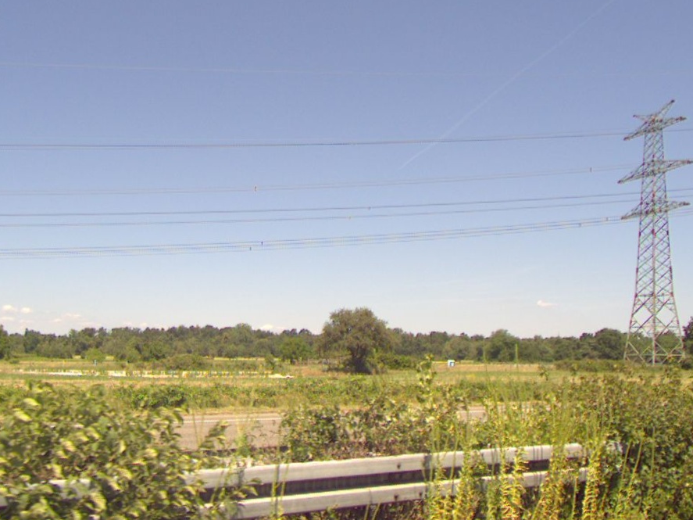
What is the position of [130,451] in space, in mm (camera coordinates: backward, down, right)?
(-3869, 961, -1137)

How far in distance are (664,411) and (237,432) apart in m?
3.70

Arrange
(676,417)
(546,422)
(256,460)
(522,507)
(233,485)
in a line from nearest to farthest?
1. (233,485)
2. (256,460)
3. (522,507)
4. (546,422)
5. (676,417)

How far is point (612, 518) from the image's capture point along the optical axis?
6.11m

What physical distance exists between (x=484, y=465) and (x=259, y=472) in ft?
6.39

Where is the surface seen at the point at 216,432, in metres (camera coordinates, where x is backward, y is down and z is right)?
(-4.83, 1.06, -0.84)

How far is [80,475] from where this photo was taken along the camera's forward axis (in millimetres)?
3633

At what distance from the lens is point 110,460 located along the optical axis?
161 inches

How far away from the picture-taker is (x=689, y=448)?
266 inches

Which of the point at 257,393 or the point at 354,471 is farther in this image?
the point at 257,393

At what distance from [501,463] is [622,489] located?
145 cm

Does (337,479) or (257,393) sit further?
(257,393)

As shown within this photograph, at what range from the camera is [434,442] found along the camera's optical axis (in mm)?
5287

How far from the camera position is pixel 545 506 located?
591 centimetres

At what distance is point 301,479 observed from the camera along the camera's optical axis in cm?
466

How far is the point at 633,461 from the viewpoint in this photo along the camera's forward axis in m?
6.50

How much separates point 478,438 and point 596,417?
1.14 meters

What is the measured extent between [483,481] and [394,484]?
2.56ft

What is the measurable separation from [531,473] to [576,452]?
0.37 meters

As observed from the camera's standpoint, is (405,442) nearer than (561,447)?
Yes

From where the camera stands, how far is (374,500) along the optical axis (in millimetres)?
5256

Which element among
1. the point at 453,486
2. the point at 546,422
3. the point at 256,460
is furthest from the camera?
the point at 546,422

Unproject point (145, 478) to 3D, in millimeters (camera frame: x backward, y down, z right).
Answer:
(-3588, 1019, -977)
